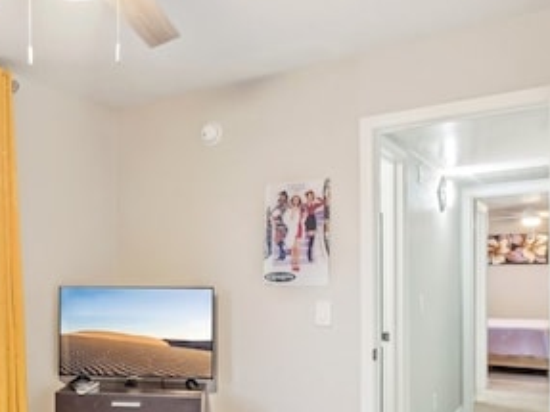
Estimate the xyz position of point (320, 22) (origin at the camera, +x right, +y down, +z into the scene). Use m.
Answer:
(0.17, -0.78, 2.74)

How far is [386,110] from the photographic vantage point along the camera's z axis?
3.09 meters

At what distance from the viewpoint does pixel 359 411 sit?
295 centimetres

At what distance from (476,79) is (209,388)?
2068 millimetres

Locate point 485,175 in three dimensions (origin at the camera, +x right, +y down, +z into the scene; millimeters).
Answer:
(1845, -235, 5888)

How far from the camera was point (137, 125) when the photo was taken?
3.77 metres

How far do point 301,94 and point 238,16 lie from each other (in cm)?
78

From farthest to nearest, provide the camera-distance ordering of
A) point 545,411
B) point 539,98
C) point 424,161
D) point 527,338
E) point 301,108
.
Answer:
point 527,338 → point 545,411 → point 424,161 → point 301,108 → point 539,98

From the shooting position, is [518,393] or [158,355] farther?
[518,393]

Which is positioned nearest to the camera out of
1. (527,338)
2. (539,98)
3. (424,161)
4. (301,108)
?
(539,98)

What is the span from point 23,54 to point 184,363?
5.97ft

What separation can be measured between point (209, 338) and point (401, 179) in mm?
1723

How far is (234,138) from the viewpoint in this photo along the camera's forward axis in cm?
345

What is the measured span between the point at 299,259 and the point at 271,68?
40.4 inches

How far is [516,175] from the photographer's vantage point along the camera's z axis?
235 inches

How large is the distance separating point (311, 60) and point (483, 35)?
77 centimetres

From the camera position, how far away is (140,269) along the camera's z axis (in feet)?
11.9

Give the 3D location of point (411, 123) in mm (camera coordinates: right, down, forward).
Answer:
(613, -372, 3036)

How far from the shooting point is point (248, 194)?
3.39 m

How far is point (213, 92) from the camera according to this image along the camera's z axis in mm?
3541

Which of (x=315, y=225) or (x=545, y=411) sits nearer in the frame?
(x=315, y=225)

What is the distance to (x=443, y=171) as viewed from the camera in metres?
5.40

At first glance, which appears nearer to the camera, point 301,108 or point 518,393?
point 301,108
